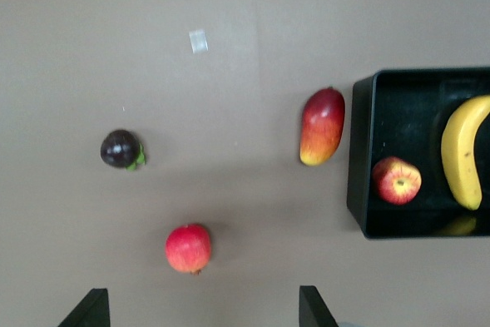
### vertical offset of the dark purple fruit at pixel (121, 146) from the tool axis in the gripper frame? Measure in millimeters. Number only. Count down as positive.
-74

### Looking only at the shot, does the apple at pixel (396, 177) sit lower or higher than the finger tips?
Higher.

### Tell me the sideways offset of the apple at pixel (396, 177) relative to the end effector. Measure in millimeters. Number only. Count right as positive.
+268

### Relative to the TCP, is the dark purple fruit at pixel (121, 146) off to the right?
No.

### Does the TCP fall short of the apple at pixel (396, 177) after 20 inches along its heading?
No.

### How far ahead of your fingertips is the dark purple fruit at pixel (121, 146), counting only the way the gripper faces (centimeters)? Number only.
33.3

